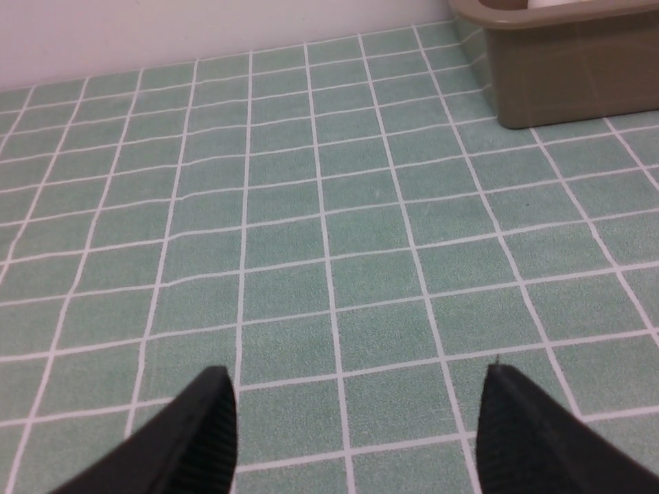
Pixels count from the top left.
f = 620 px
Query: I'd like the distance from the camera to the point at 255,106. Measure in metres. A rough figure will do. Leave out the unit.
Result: 0.48
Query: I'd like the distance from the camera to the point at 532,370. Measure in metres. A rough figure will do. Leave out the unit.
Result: 0.27
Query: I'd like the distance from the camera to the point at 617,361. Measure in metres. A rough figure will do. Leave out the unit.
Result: 0.27
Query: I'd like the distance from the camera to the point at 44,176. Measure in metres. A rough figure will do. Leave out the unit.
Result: 0.44
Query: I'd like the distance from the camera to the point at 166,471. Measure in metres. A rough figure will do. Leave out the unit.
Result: 0.08
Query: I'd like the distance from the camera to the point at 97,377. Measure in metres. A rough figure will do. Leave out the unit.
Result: 0.30
